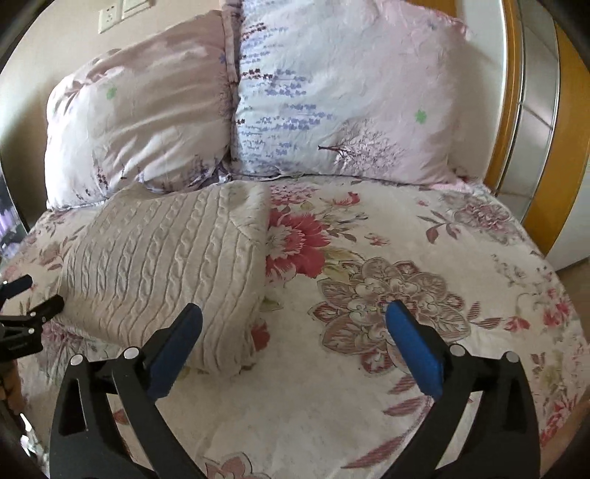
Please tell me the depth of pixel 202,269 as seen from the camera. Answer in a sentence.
In this image, the depth of pixel 202,269 is roughly 16.6 cm.
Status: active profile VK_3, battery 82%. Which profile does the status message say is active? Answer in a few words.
Profile VK_3
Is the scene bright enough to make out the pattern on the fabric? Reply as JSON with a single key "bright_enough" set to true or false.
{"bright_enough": true}
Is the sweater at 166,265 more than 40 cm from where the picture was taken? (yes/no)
no
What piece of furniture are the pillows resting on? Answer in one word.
Bed
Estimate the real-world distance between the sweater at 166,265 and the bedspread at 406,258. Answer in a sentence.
The 3D distance between the sweater at 166,265 and the bedspread at 406,258 comes to 24.1 cm.
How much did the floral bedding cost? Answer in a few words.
Can't tell from the photo.
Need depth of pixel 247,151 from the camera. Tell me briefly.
By my estimate, pixel 247,151 is 34.3 cm from the camera.
